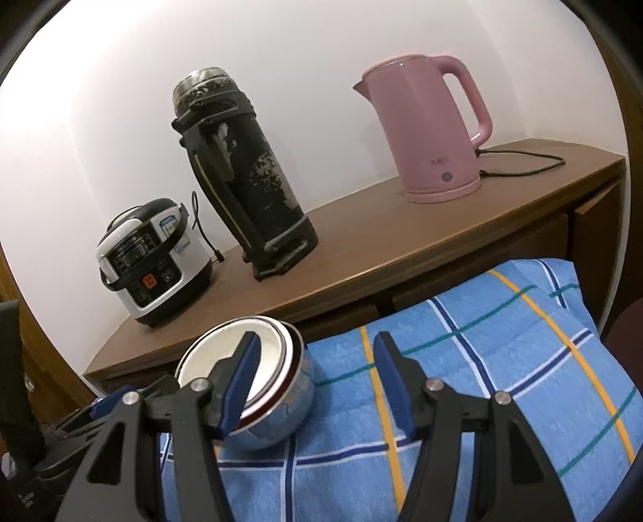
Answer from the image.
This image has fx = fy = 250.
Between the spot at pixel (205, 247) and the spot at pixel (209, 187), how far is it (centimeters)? 37.0cm
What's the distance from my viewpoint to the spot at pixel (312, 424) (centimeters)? 17.3cm
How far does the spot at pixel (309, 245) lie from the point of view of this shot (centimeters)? 36.2cm
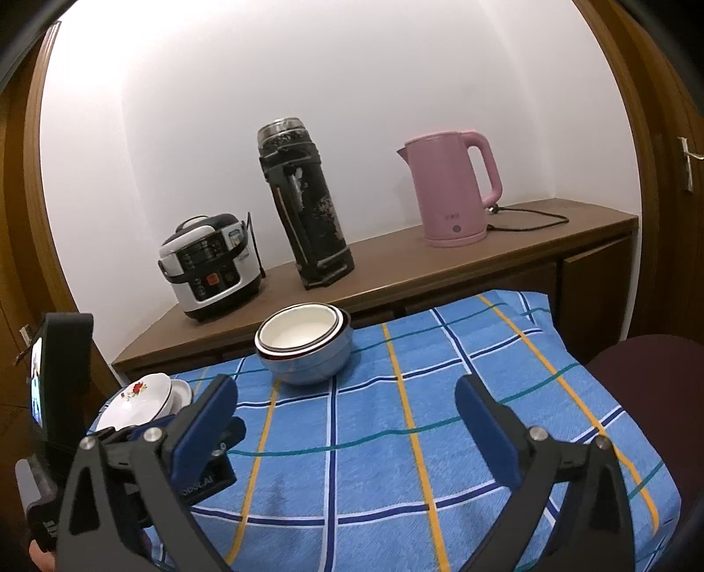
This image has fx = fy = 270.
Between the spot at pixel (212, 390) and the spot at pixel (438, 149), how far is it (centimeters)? 52.3cm
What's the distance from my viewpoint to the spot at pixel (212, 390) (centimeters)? 9.3cm
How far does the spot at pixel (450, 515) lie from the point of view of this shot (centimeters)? 13.3cm
